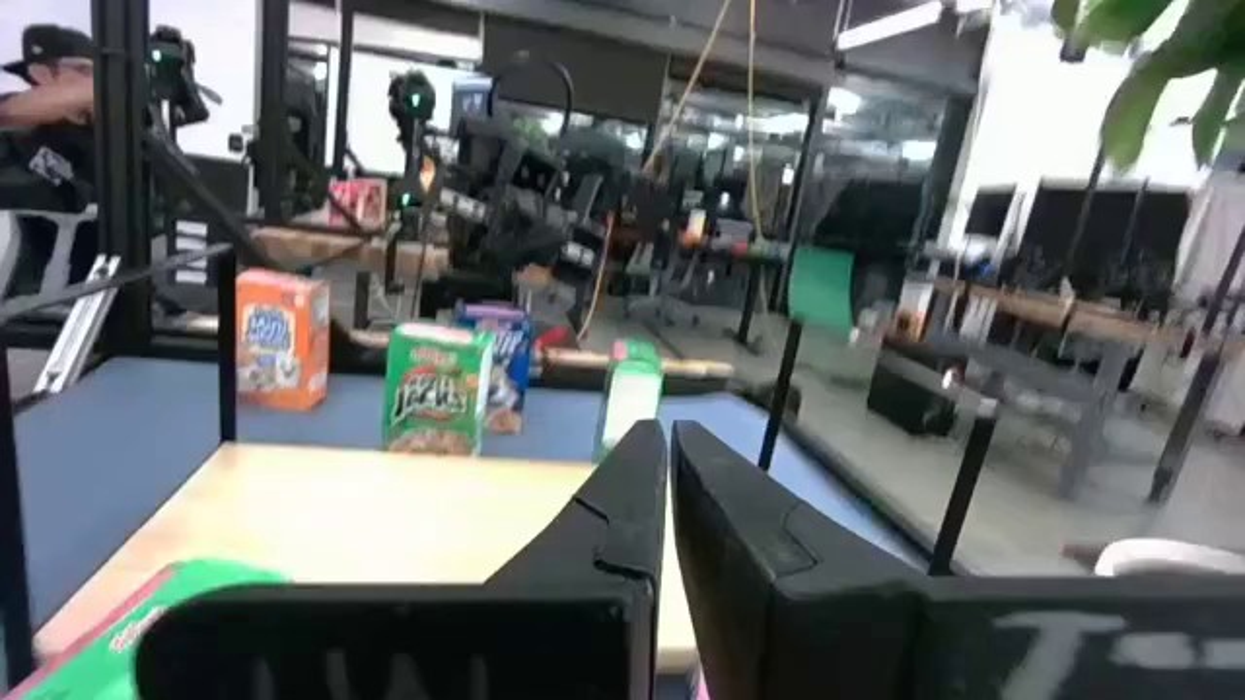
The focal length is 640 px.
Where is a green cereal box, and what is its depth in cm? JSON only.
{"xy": [438, 362], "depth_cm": 48.5}
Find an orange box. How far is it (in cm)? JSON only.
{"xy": [283, 300], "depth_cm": 57.3}
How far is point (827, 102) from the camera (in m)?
4.75
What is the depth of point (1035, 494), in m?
2.87
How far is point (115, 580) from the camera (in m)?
0.28
